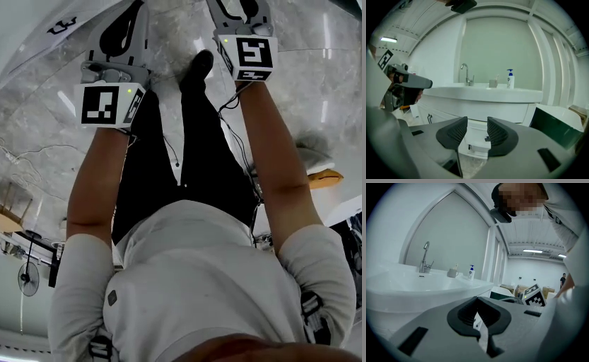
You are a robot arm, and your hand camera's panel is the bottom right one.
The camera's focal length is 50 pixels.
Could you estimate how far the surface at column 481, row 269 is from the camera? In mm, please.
Roughly 1511 mm from the viewpoint.
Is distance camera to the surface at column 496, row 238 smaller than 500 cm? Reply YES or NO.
YES
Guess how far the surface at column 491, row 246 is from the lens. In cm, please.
It's about 150.6 cm away.
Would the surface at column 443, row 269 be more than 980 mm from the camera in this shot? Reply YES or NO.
NO
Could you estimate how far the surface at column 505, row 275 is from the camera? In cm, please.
I'd estimate 340.8 cm.
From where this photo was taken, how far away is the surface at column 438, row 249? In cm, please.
Somewhere near 58.4 cm.
